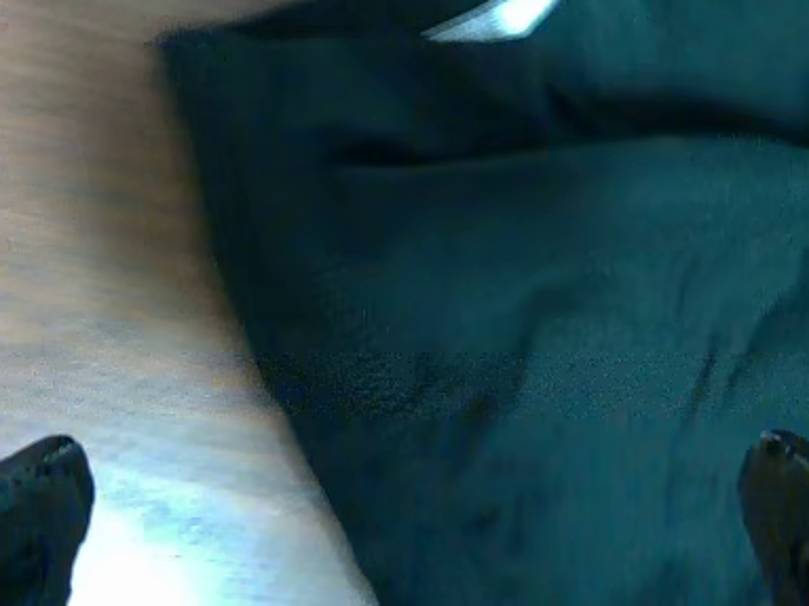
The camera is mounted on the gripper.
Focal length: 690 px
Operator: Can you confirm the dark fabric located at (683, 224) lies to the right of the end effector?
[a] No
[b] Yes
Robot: [b]
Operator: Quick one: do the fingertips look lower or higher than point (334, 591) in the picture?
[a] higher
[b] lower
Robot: [a]
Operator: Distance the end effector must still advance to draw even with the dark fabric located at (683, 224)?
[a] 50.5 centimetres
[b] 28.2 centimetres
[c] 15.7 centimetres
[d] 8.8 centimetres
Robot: [c]
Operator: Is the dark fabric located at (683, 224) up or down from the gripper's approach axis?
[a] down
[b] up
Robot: [a]
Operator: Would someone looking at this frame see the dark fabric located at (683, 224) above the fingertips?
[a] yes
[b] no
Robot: [a]
